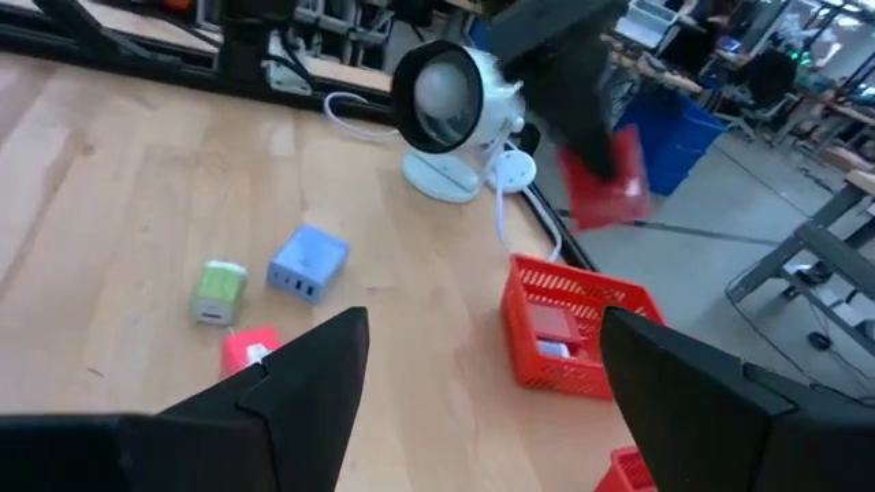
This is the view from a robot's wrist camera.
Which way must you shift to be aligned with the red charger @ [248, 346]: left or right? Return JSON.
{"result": "left"}
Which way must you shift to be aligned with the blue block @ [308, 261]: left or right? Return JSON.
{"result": "left"}
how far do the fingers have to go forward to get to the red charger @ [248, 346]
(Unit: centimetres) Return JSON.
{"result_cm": 12.9}
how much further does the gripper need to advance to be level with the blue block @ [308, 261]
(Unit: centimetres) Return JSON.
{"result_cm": 21.8}
